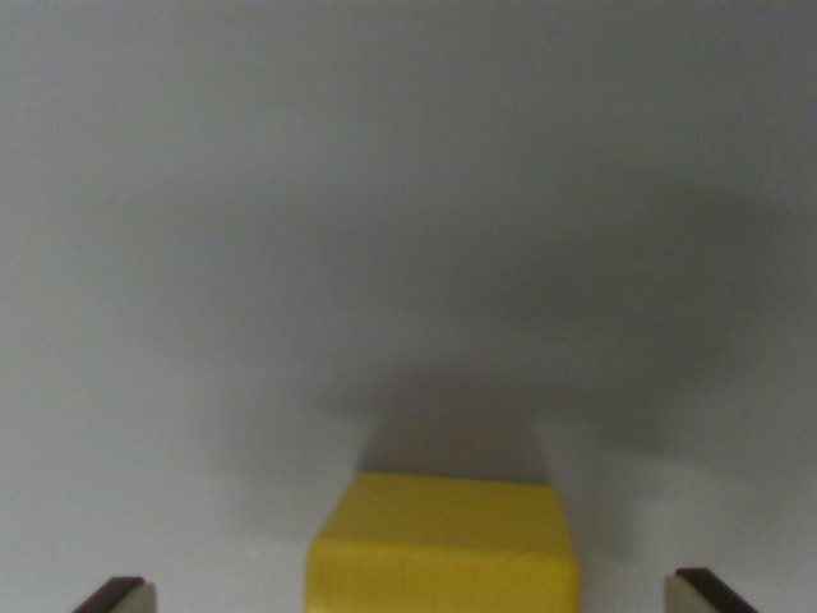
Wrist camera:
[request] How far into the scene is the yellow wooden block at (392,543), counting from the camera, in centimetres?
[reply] 12.9
